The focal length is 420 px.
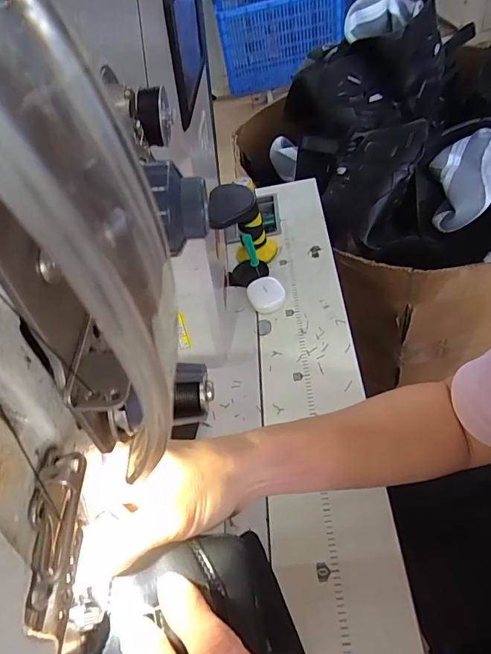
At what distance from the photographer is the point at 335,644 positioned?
1.089ft

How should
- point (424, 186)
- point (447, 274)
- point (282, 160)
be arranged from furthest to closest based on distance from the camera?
point (282, 160)
point (424, 186)
point (447, 274)

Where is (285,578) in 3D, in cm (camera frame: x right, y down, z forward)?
(3.4, 21.3, 35.9)

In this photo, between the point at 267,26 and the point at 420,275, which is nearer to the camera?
the point at 420,275

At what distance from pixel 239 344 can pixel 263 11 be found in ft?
7.596

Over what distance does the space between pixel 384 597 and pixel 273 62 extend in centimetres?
266.7

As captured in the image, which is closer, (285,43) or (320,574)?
(320,574)

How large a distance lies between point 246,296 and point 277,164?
55.1 centimetres

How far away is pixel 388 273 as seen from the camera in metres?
0.654

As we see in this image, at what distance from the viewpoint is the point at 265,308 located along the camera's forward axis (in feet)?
1.828

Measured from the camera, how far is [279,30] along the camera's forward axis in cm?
225.8

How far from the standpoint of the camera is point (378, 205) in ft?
2.256

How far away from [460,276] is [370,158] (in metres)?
0.250

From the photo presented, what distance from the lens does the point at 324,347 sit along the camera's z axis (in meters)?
0.510

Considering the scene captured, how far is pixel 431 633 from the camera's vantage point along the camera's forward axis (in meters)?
0.459

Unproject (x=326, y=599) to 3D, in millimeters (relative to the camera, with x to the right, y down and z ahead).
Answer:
(68, 226, 351)

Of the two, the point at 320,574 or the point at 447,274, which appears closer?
the point at 320,574

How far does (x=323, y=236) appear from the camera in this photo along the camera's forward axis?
63.2cm

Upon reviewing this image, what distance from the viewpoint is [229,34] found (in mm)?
2260

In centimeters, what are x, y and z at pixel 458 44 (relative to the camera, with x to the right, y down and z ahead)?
(48.0, -63.8, 95.5)

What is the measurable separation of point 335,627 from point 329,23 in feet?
8.655

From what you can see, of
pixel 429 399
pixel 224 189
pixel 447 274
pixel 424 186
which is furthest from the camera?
pixel 424 186

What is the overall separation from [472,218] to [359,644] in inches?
26.96
